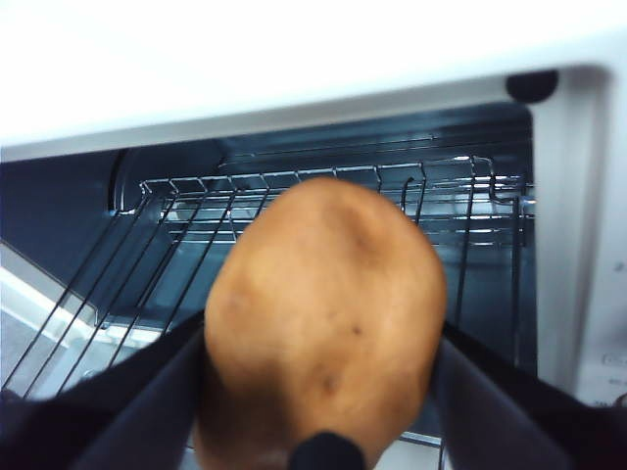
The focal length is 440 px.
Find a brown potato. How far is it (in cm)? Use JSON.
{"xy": [325, 308], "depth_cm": 9.1}
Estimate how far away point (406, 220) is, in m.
0.106
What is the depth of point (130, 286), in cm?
29.9
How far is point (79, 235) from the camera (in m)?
0.278
